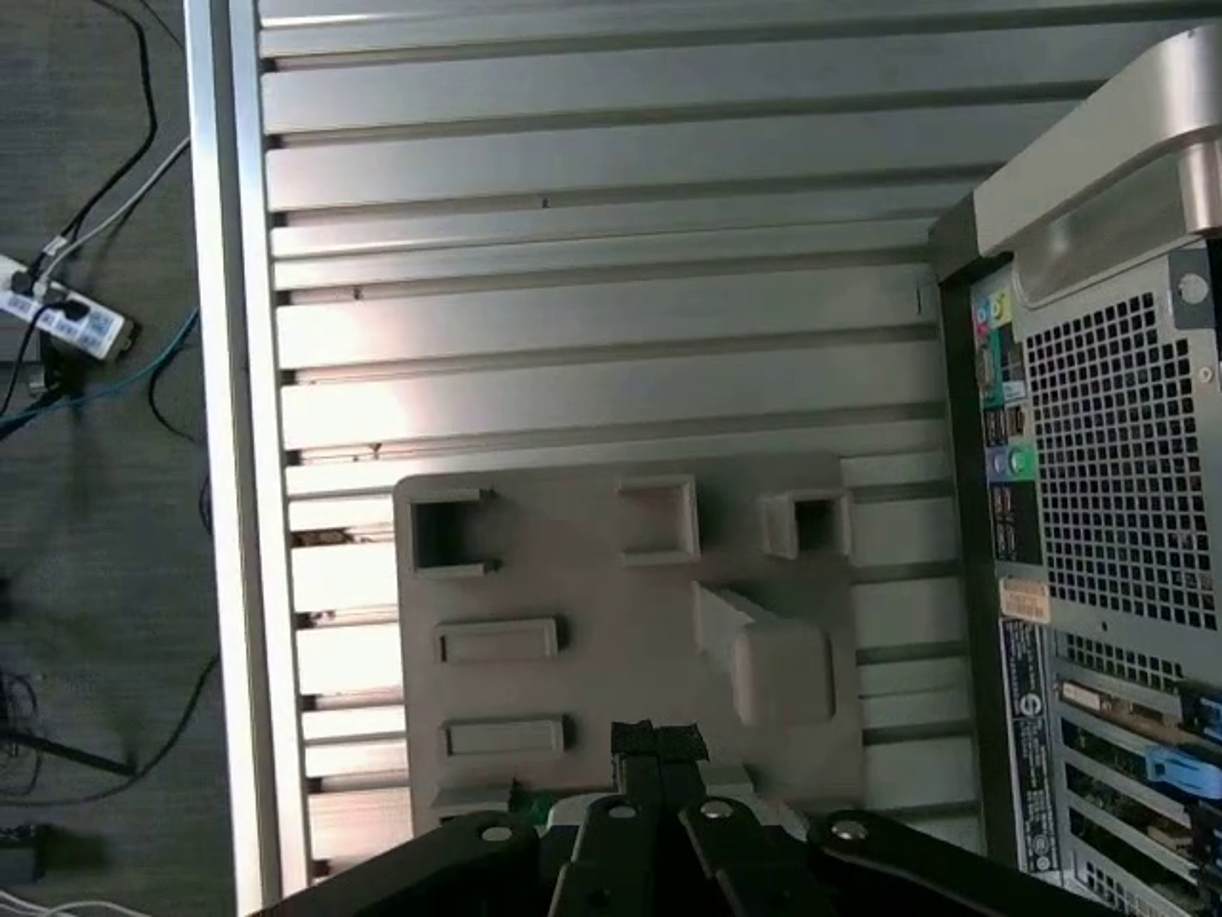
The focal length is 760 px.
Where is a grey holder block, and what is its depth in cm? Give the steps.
Location: (527, 639)
Opposite edges: (436, 644), (556, 638)
Size in pixels = √((556 − 436)² + (644 − 638)²) = 120 px
Actual size ≈ 5.6 cm
Distance = focal length × actual size / size in pixels = 760 × 5.6 / 120 = 35.5 cm
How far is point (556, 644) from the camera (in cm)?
35.0
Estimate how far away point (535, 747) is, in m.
0.35
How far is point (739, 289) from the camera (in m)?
0.38
